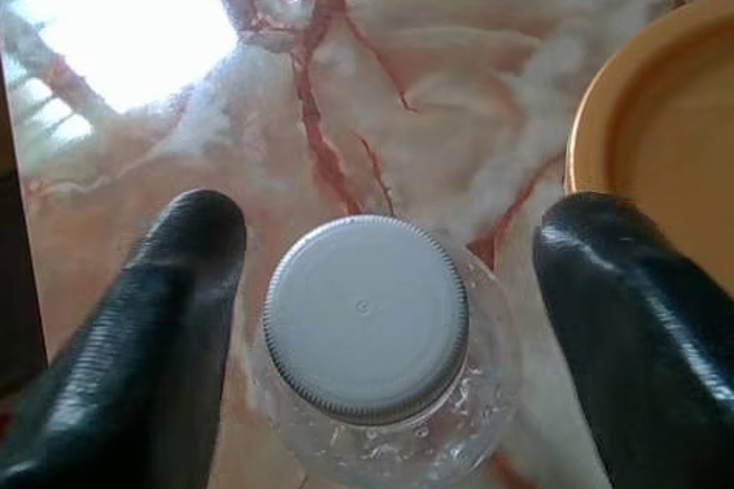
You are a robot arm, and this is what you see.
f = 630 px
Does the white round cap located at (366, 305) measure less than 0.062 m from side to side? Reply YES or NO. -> YES
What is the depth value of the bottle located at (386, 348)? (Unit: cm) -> In this image, the depth of the bottle located at (386, 348) is roughly 8.3 cm.
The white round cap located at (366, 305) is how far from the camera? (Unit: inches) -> The range from the camera to the white round cap located at (366, 305) is 3.4 in.
